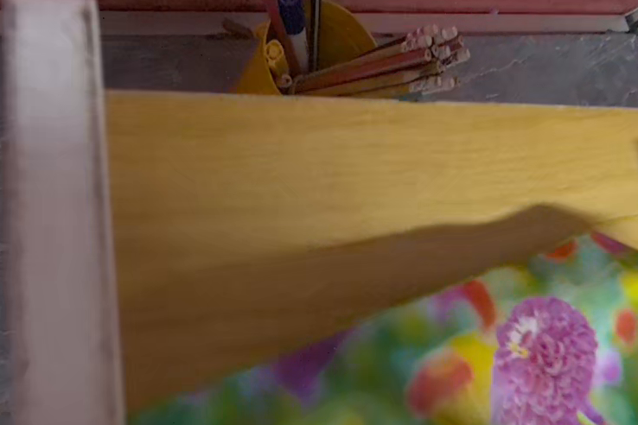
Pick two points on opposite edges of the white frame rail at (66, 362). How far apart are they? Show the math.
Real size ≈ 1.2 cm
Edges: (14, 365), (122, 359)
Apparent size = √((122 - 14)² + (365 - 359)²) = 108 px
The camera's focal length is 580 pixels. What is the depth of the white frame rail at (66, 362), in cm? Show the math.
Depth = focal length × real size / apparent size = 580 × 1.2 / 108 = 6.4 cm
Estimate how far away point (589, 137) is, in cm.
14.2
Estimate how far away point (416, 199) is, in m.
0.119
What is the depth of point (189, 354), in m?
0.095
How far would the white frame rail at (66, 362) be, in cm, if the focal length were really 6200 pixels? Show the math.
Depth = focal length × real size / apparent size = 6200 × 1.2 / 108 = 68.9 cm
